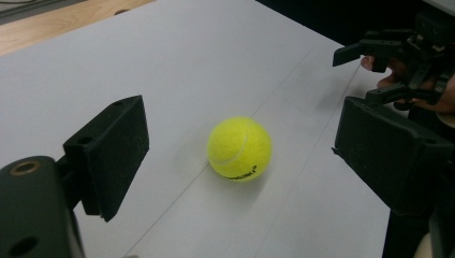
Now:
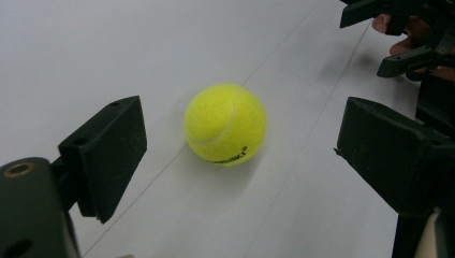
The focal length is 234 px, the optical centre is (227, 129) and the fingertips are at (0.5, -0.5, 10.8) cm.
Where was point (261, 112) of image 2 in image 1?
[267, 139]
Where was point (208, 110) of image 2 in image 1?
[226, 138]
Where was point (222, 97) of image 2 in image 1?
[237, 127]
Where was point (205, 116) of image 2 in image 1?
[224, 142]
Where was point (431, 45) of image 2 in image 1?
[405, 82]
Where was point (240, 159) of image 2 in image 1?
[251, 176]
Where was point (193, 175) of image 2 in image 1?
[213, 190]
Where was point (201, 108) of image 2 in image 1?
[221, 136]
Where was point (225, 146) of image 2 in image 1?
[240, 165]
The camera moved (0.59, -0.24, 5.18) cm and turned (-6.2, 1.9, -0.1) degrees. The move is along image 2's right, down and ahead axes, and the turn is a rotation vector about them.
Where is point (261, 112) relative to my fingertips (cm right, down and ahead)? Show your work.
In image 1: (267, 139)
Lens distortion: small
With the camera's turn undone = (267, 139) rotated by (6.2, -1.9, 0.1) degrees = (259, 114)
Disparity in x = 259 - 261 = -2 px, too small to triangulate
Estimated depth ~ 17.8 cm
Right of the camera = (x - centre x) * depth / focal length = (261 - 227) * 17.8 / 234 = 2.6 cm
Down from the camera = (y - centre y) * depth / focal length = (112 - 129) * 17.8 / 234 = -1.3 cm
From the fingertips = (right, down, depth) - fingertips = (2.6, -1.3, 17.8) - (0.5, -0.5, 10.8) = (2.1, -0.8, 7.0) cm
Between the fingers? no
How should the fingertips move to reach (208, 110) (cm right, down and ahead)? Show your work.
In image 1: (226, 138)
Lens distortion: small, but the parallax is too slight for a reliable depth
Estimated depth ~ 16.5 cm
Right of the camera = (x - centre x) * depth / focal length = (208 - 227) * 16.5 / 234 = -1.3 cm
Down from the camera = (y - centre y) * depth / focal length = (110 - 129) * 16.5 / 234 = -1.3 cm
From the fingertips = (right, down, depth) - fingertips = (-1.3, -1.3, 16.5) - (0.5, -0.5, 10.8) = (-1.8, -0.8, 5.7) cm
Between the fingers? no
